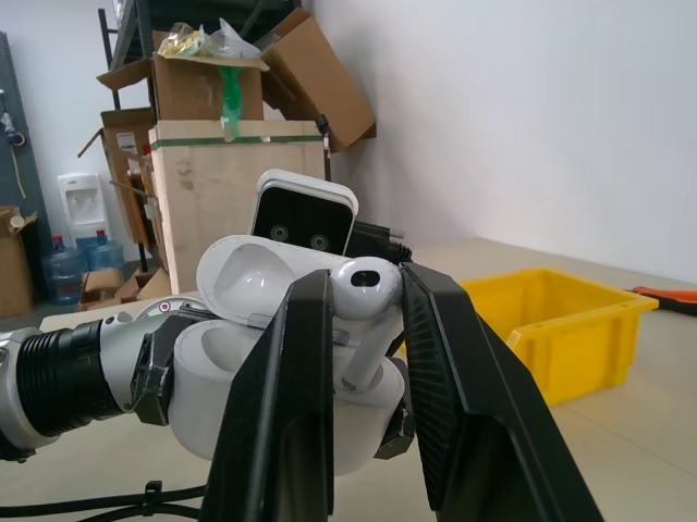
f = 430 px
The distance from the camera to the case at [230, 360] is 11.1 centimeters.
The depth at pixel [211, 365] is 10.6 centimeters.
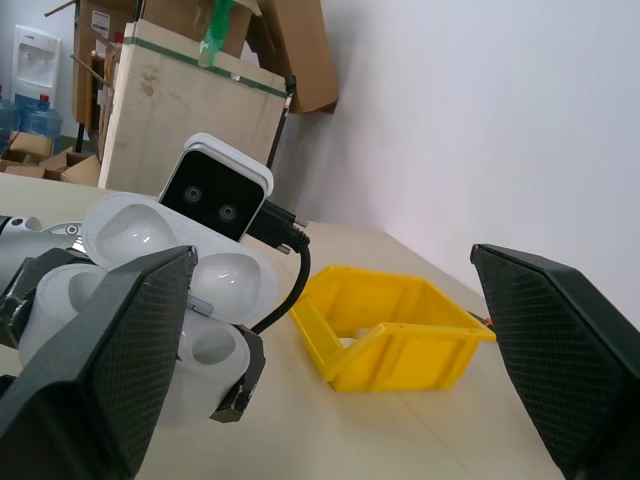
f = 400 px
The distance from the camera to the lid at [141, 233] is 11.4 centimeters.
The depth at pixel [137, 40] is 85.6 centimeters.
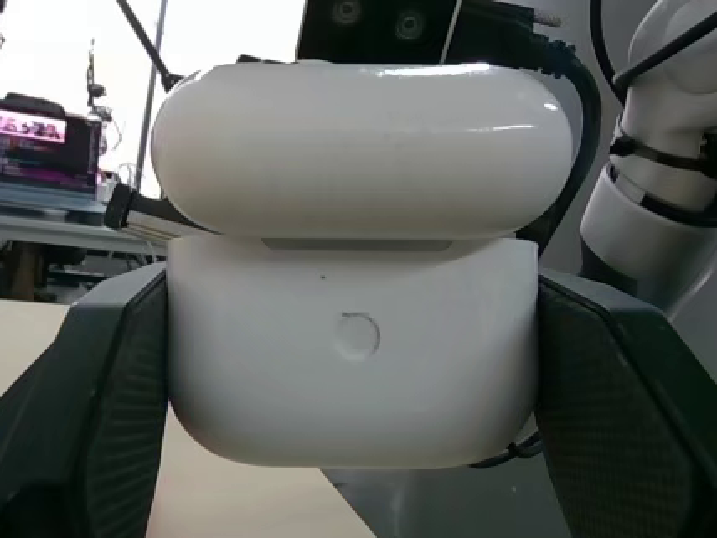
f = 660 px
The distance from the camera to the white case at [352, 282] is 8.8 centimeters.
The depth at pixel [595, 250] is 35.2 centimeters.
